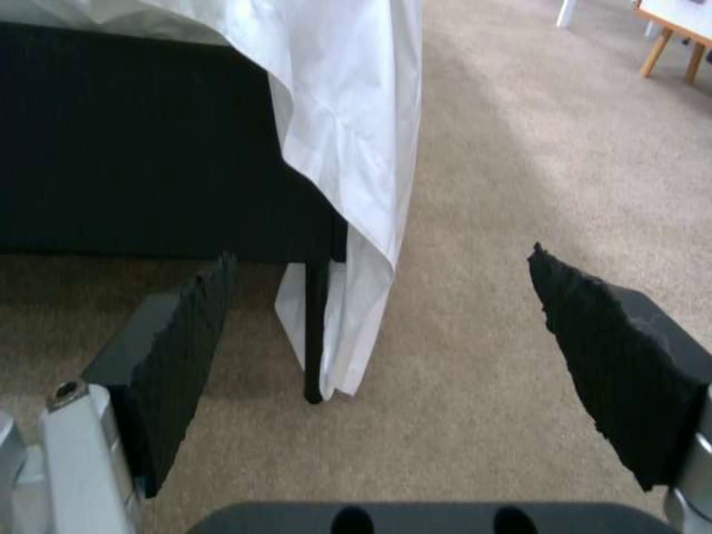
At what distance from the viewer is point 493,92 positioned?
127.9 cm

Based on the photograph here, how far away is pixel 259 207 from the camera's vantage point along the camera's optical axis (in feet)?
1.052

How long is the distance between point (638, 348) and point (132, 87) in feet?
1.048

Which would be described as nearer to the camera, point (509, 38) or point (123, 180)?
point (123, 180)

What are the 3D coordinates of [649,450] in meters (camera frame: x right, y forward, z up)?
(0.064, 0.079, -0.030)

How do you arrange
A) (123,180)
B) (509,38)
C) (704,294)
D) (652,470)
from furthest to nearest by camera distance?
1. (509,38)
2. (704,294)
3. (123,180)
4. (652,470)

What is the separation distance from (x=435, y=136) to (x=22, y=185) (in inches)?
35.27

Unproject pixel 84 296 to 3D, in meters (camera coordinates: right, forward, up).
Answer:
(-0.416, 0.554, -0.033)

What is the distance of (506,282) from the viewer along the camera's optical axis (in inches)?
25.10

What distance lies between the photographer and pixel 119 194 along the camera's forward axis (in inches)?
12.20

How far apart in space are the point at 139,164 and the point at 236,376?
25.8 cm

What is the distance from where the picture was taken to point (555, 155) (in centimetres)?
98.3

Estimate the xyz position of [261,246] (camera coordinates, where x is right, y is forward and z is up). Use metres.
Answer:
(-0.088, 0.340, 0.015)

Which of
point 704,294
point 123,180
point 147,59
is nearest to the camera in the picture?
point 147,59

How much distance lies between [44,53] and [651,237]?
3.256 feet

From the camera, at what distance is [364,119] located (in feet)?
0.819

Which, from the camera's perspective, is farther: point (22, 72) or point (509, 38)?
point (509, 38)

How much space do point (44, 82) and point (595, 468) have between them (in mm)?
621

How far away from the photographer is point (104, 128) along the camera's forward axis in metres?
0.284

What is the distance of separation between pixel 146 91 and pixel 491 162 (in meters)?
0.840

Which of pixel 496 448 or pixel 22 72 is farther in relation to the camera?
pixel 496 448

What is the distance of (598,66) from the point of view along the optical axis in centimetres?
159.9

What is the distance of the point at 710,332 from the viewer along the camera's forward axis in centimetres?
59.7
